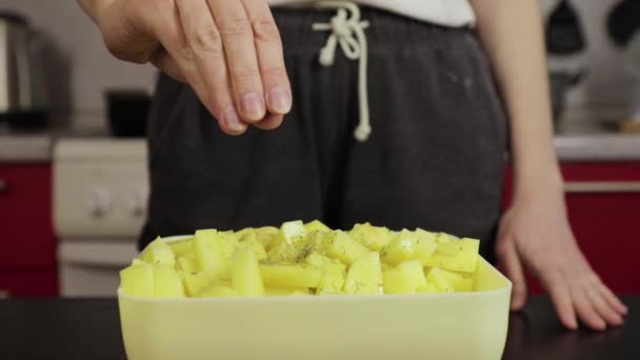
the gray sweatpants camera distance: 1.52 meters.
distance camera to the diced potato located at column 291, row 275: 0.99 meters.
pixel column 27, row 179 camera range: 2.46 meters.
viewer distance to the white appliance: 2.45 meters.
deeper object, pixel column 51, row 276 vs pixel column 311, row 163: Pixel column 51, row 276.
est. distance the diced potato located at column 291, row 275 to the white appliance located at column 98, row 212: 1.51 meters.
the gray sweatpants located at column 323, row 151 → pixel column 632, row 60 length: 1.42 meters.
